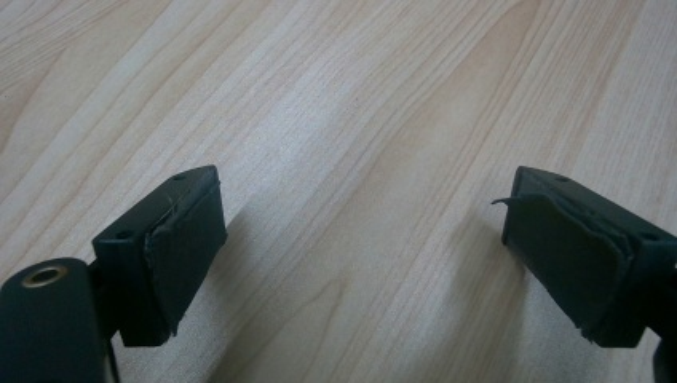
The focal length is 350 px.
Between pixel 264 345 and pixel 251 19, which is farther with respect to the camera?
pixel 251 19

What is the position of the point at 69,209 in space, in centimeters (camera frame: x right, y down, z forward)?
(-8.2, 0.5, 10.4)

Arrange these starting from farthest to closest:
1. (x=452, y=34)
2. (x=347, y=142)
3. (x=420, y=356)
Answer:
(x=452, y=34) → (x=347, y=142) → (x=420, y=356)

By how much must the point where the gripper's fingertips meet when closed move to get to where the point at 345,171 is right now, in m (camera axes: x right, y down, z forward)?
(-0.008, -0.008, -0.001)

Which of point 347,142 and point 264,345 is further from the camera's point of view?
point 347,142

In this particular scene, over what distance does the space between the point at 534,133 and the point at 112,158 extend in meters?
0.140

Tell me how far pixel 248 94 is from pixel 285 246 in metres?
0.057

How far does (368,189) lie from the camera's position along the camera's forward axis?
4.25 inches

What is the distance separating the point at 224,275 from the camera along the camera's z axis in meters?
0.097

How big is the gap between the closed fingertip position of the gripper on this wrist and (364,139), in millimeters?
20

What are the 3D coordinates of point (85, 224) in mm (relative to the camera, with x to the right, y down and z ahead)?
(-75, 10, 102)

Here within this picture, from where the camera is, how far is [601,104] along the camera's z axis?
0.401ft

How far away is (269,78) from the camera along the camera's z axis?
4.94 inches

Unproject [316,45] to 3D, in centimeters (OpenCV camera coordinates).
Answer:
(-0.8, -5.6, 13.2)

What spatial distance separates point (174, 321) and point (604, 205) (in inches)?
3.43

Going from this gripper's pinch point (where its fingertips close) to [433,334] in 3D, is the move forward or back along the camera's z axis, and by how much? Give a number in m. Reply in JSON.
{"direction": "back", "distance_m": 0.020}

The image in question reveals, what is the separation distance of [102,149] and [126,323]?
0.242 ft

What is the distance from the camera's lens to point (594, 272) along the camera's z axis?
0.062 meters

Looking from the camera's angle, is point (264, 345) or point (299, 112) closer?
point (264, 345)

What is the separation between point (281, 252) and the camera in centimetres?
9.9

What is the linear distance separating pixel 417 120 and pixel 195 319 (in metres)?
0.091

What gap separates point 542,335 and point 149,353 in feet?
0.337

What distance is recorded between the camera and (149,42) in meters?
0.133

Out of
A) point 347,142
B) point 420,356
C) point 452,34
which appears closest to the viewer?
point 420,356

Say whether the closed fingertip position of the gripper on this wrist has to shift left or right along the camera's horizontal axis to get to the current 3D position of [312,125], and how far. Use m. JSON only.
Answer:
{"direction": "left", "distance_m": 0.019}

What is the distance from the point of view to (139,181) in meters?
0.108

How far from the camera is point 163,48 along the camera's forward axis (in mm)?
131
